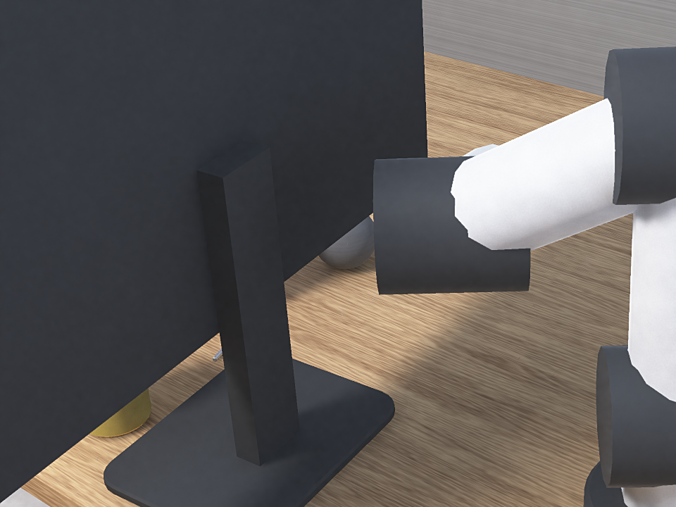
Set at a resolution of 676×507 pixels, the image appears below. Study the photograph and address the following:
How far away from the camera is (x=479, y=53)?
177.2cm

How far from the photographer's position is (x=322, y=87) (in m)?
1.063

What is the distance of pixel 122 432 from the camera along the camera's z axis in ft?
3.736

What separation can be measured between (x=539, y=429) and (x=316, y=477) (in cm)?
19.8

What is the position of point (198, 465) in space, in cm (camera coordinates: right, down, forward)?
(-11.6, 17.6, 108.8)

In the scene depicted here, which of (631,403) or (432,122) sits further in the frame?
(432,122)

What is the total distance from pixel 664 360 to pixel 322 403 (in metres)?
0.356

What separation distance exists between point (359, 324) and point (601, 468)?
32.7 centimetres

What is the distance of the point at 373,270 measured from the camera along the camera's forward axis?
4.428ft

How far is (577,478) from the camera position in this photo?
105.7 cm

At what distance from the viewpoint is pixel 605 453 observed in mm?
943

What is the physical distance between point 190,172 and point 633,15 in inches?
32.32

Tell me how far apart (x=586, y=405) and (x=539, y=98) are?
63.5 cm

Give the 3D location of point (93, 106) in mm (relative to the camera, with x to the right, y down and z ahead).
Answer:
(-160, -96, 854)

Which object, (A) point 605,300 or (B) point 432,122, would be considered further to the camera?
(B) point 432,122

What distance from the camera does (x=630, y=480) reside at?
919mm

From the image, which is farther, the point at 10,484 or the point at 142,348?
the point at 142,348

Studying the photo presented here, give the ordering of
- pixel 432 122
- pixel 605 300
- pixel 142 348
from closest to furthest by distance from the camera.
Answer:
pixel 142 348
pixel 605 300
pixel 432 122

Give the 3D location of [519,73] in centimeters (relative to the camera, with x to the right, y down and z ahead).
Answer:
(24.1, -24.0, 174.3)

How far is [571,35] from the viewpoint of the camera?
1.661m

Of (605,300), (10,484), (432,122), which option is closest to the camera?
(10,484)

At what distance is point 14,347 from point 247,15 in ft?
0.976

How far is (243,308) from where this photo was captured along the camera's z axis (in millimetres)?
1005
